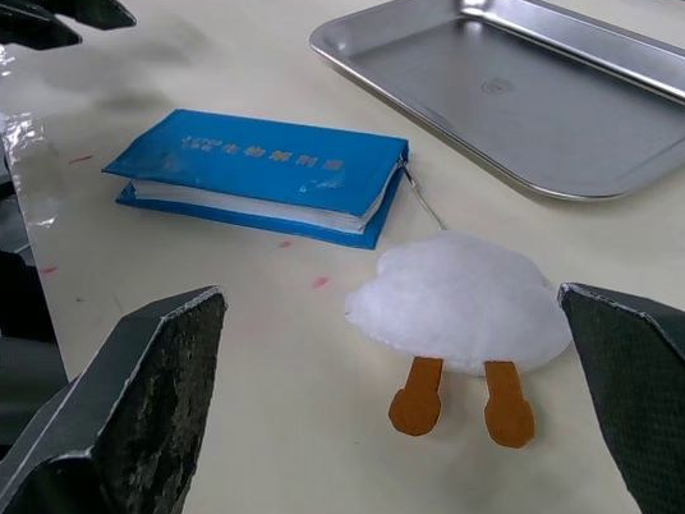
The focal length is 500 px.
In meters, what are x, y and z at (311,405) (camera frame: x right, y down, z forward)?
(-0.013, 0.061, 0.205)

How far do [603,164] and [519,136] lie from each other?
0.189ft

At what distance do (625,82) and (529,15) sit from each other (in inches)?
5.02

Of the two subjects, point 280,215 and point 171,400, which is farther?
point 280,215

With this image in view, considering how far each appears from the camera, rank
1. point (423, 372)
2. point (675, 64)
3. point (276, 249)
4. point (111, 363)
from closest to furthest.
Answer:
point (111, 363)
point (423, 372)
point (276, 249)
point (675, 64)

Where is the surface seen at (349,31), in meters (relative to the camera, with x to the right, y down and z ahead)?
(0.006, -0.202, 0.453)

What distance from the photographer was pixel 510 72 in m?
0.417

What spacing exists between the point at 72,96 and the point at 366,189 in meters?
0.312

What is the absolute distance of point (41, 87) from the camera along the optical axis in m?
0.454

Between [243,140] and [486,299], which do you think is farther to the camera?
[243,140]

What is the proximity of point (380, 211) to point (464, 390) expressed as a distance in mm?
120

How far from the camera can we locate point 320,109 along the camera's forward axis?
1.270 feet

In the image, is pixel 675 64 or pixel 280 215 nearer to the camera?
pixel 280 215

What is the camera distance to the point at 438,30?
1.613ft

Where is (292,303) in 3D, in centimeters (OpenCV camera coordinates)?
(-2.5, 2.3, 24.7)

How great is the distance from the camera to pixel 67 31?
37.8cm

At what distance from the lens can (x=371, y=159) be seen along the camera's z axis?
300 mm

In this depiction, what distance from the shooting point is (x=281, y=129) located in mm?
330

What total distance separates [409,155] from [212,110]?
168 mm

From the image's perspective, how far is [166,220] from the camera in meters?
0.301

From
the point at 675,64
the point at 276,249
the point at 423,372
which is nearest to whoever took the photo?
the point at 423,372

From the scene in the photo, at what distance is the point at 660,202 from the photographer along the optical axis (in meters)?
0.277

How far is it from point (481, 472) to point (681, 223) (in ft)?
0.599
